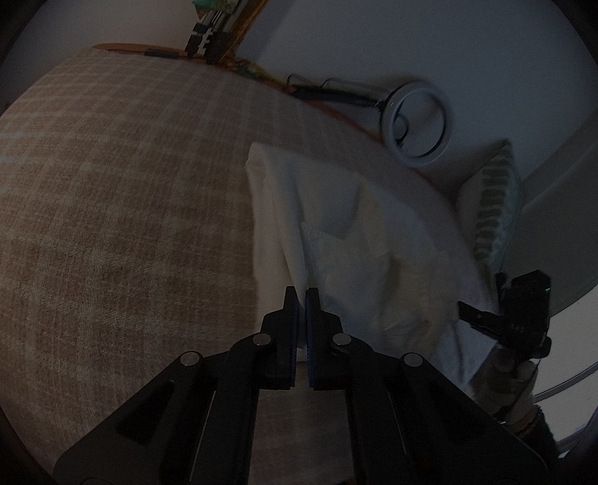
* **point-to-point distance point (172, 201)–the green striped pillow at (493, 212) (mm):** 989
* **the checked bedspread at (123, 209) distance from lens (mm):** 123
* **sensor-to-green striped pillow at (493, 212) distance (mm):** 644
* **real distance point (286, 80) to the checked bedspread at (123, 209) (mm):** 465
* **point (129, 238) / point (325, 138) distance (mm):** 349
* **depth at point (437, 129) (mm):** 556
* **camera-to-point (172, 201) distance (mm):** 148
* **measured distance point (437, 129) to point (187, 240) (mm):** 737
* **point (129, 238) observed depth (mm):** 117
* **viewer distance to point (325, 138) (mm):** 375
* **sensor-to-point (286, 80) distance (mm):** 429
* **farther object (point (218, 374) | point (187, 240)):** point (187, 240)
